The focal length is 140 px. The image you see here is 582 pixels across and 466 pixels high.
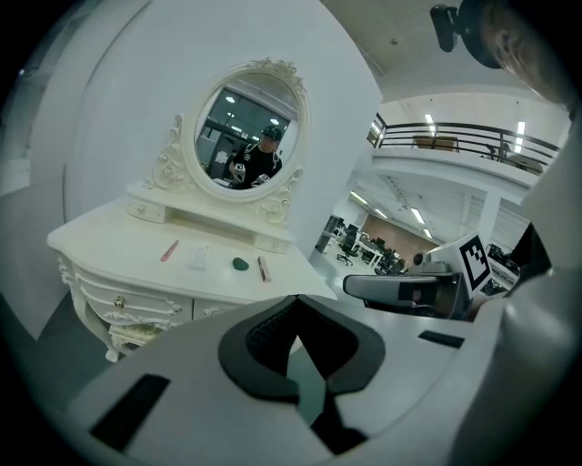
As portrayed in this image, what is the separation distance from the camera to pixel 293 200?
27.85 inches

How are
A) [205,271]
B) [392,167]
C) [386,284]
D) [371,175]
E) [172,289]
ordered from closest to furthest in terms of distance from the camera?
[386,284], [172,289], [205,271], [392,167], [371,175]

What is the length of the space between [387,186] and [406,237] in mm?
2456

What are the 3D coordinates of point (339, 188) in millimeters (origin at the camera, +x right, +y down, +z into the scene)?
(307, -270, 838)

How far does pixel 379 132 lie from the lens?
2.36 metres

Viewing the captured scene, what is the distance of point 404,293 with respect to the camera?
113 millimetres

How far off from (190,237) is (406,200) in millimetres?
4697

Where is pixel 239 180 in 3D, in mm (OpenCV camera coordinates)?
(-243, -235, 600)

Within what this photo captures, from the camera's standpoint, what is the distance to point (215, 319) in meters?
0.07

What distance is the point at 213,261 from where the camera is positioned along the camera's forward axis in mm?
393

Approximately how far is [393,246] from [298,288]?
5.50 m

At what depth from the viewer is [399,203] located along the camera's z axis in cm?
336.1

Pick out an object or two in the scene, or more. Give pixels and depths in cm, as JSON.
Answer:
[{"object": "stick", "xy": [169, 251], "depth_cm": 32.4}]

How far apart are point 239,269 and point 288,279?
0.18m

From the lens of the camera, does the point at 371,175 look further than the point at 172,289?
Yes

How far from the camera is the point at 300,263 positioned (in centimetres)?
66.0

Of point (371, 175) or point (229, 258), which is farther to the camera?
point (371, 175)

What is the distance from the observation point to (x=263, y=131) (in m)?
0.55
